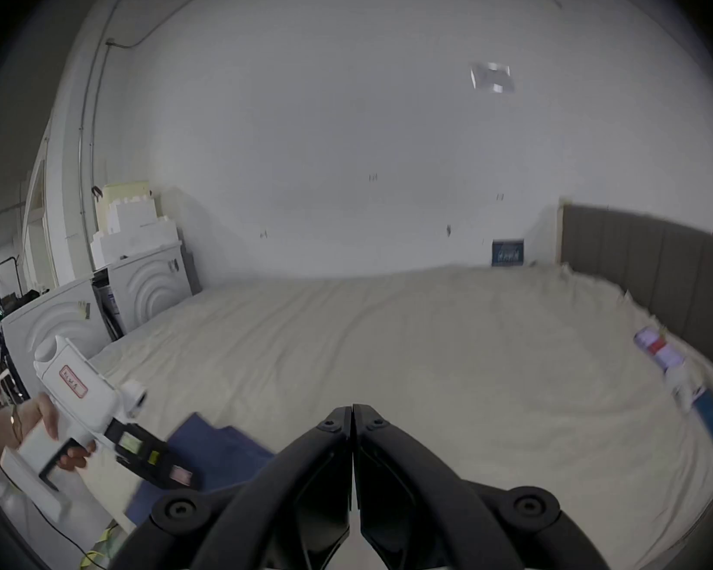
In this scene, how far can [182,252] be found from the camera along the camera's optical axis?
137.6 centimetres

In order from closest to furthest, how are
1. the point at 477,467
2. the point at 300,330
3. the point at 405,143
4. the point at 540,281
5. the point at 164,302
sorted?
the point at 477,467 < the point at 300,330 < the point at 540,281 < the point at 405,143 < the point at 164,302

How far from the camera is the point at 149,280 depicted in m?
1.06

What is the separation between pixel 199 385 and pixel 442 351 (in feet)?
1.84

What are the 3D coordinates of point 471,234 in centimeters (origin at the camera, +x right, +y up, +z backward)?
(55.4, 25.2, -109.9)

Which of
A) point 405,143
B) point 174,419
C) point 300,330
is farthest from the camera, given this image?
point 405,143

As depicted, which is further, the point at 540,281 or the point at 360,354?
the point at 540,281

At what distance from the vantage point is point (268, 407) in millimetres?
397

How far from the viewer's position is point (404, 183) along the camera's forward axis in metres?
1.09

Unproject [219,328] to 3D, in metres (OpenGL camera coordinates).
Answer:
(-0.473, -0.143, -0.755)

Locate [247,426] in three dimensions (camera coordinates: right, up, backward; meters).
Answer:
(-0.190, -0.242, -0.353)

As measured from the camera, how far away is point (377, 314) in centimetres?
71.6

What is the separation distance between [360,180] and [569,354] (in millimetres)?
1080

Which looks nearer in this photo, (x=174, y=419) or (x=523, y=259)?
(x=174, y=419)

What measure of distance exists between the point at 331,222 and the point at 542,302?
39.07 inches

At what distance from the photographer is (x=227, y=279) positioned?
4.784ft

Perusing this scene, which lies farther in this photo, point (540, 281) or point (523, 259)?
point (523, 259)

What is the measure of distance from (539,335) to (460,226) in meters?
0.74

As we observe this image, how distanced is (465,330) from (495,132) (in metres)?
1.00

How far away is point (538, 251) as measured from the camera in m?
1.04

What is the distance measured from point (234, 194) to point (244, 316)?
838 millimetres

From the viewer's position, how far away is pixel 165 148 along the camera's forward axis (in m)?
1.25

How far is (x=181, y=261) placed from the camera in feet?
4.32
